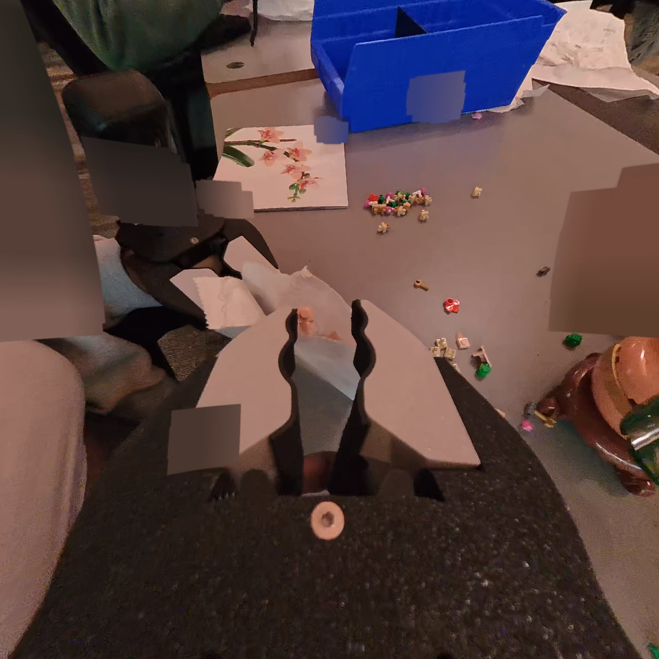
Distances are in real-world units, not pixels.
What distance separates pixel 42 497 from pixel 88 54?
34.92 inches

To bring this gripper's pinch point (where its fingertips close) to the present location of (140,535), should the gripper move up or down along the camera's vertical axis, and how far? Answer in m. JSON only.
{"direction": "down", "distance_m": 0.048}

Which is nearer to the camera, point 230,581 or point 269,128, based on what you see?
point 230,581

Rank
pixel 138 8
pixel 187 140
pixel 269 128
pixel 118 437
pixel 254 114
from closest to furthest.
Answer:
1. pixel 118 437
2. pixel 269 128
3. pixel 254 114
4. pixel 138 8
5. pixel 187 140

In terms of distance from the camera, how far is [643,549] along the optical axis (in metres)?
0.164

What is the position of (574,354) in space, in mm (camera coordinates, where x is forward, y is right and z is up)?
(228, 202, -20)

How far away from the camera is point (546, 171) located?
355mm

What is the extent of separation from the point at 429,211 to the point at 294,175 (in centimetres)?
18.3

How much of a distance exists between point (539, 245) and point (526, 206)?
64mm

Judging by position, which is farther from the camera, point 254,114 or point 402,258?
point 254,114

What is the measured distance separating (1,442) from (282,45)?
0.810 meters

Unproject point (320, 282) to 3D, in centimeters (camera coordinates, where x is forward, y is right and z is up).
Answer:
(15.6, -0.5, 2.6)

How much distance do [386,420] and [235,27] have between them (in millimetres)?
922

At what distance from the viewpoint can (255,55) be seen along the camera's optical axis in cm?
57.2

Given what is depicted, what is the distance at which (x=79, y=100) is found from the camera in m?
0.128

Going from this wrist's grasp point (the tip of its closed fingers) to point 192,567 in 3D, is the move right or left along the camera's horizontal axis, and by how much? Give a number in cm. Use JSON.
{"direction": "left", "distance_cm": 2.0}

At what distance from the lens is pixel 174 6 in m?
0.518

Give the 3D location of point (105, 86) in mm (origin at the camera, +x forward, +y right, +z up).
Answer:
(132, -107, 117)

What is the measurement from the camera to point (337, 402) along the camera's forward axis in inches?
8.50

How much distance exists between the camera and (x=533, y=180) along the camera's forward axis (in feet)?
1.138

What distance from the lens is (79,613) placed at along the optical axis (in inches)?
1.64

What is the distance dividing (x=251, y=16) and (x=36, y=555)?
109.4cm

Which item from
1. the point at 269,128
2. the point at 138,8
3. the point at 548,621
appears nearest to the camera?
the point at 548,621

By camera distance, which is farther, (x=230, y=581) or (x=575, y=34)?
(x=575, y=34)

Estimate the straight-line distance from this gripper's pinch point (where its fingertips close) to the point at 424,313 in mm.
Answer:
142

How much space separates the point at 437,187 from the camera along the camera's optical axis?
13.68 inches

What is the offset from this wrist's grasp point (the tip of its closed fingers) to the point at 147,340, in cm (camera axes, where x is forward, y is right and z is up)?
(16.9, -20.4, -2.3)
